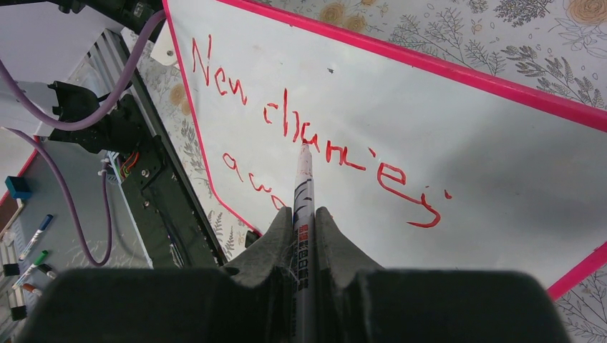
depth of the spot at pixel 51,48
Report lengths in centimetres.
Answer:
67
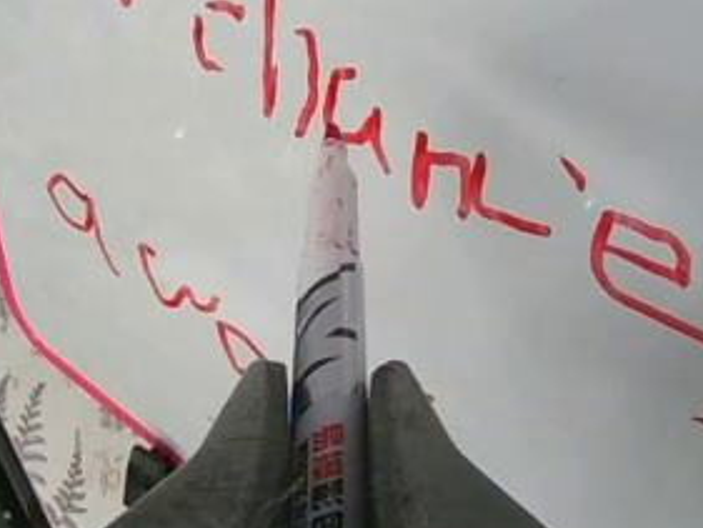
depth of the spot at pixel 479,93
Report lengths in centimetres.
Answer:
20
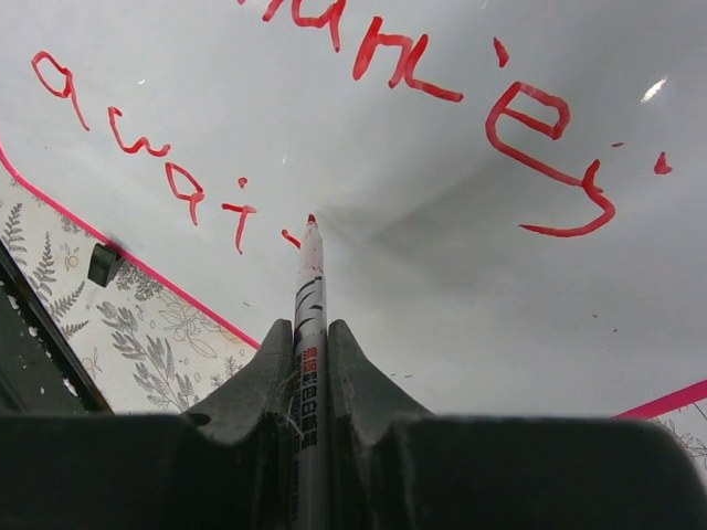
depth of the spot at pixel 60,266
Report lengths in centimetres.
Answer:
32
